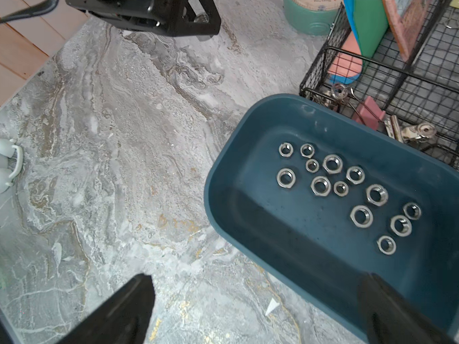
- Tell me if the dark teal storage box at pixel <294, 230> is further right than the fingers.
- yes
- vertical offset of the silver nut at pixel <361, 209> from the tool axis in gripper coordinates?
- It's 0.082 m down.
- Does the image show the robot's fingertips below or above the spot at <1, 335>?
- In the image, the robot's fingertips are above the spot at <1, 335>.
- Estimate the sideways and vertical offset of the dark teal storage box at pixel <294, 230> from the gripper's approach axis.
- Move 0.042 m right and 0.109 m down.
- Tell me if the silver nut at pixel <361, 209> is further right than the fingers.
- yes
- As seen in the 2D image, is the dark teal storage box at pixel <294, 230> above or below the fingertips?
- The dark teal storage box at pixel <294, 230> appears above the fingertips in the 2D image.
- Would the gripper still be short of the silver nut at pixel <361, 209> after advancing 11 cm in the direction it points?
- yes
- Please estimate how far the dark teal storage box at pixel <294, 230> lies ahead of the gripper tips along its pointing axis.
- 0.146 m or so.
